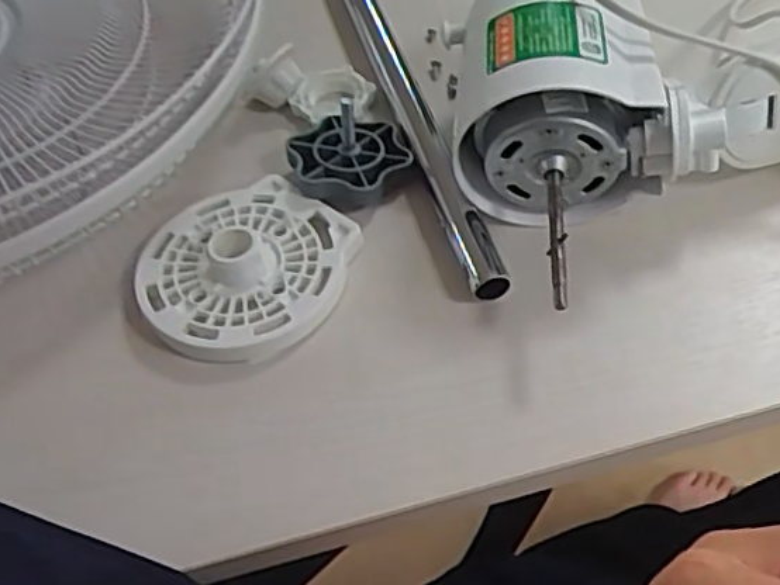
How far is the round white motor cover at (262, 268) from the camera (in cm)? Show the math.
Edges: (134, 267), (349, 265)
True size ≈ 12.5 cm
Size in pixels = √((349 - 134)² + (267 - 265)²) = 215 px
Focal length ≈ 850 px
Depth = focal length · true size / size in pixels = 850 · 12.5 / 215 = 49.4 cm
